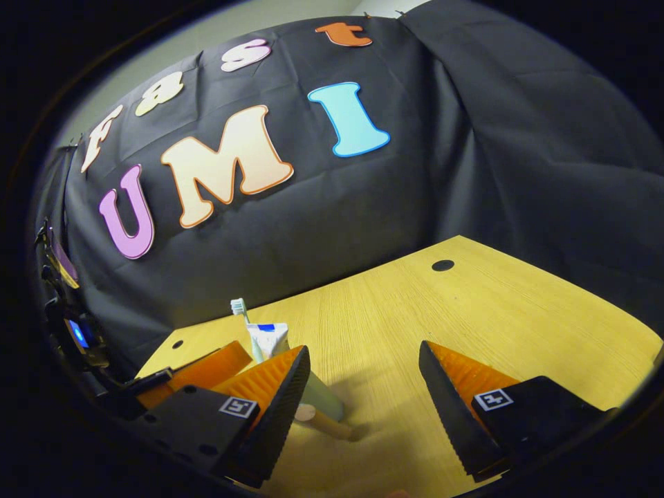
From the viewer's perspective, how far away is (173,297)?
60.6 cm

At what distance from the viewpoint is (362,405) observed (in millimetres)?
204

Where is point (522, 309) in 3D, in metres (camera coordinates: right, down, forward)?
(0.278, 0.101, 0.224)

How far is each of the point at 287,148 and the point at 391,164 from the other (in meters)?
0.29

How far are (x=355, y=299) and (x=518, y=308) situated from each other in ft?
1.08

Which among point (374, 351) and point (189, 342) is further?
point (189, 342)

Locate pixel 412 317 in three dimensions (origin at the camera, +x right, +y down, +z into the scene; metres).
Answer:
(0.131, 0.130, 0.333)

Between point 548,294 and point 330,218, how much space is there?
1.772 ft

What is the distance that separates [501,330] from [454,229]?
491mm

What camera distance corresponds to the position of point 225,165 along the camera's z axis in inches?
20.86

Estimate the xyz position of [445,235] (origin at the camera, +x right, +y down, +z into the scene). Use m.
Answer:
(0.361, -0.051, 0.638)

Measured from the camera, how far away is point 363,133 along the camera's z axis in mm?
544

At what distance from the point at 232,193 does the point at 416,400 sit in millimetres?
641

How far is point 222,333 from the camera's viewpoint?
1.701 ft

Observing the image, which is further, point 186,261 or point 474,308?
point 186,261

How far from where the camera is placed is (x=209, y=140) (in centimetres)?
50.1

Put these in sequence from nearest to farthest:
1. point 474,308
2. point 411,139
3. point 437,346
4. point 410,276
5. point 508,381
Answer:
1. point 508,381
2. point 437,346
3. point 474,308
4. point 410,276
5. point 411,139

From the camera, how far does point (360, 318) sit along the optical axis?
0.39m

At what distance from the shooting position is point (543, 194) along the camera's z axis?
42.0cm

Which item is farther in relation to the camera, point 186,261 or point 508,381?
point 186,261

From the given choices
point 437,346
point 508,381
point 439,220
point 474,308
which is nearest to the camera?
point 508,381

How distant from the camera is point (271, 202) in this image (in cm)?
57.3

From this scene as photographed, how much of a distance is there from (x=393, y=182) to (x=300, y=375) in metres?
0.59
